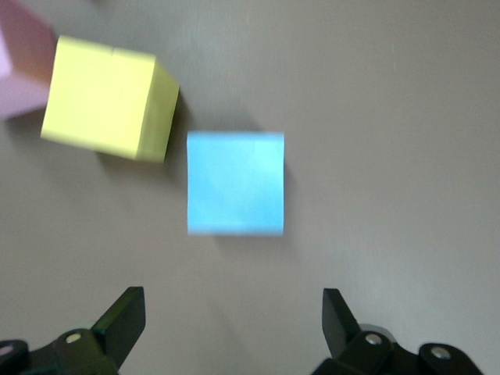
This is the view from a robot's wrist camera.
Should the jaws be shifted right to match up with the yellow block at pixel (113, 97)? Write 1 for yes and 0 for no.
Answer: 0
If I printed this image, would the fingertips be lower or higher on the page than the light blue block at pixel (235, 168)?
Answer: lower
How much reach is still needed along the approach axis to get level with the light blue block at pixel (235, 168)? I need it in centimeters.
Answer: approximately 3.1 centimeters
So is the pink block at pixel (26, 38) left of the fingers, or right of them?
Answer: left
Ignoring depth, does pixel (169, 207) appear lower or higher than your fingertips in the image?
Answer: higher
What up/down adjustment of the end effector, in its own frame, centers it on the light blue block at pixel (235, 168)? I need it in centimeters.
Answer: 7.4 centimeters up
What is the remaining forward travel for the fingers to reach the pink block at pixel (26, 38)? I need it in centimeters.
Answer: approximately 6.1 centimeters
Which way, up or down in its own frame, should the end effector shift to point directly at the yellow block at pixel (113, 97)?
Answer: up
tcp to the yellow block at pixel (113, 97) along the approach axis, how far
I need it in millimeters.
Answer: approximately 33 millimeters
